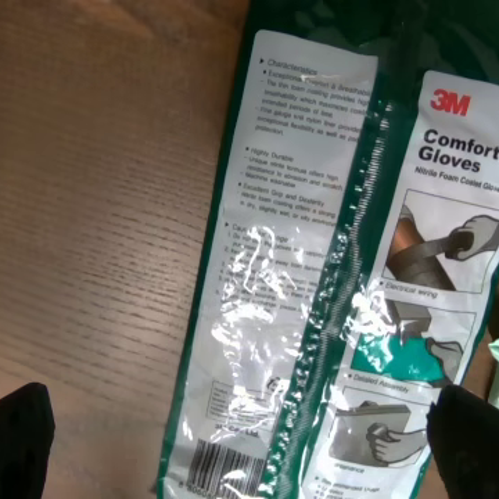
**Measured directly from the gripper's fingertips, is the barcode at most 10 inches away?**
yes

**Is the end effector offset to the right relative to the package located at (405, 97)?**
no

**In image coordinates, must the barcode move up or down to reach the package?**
up

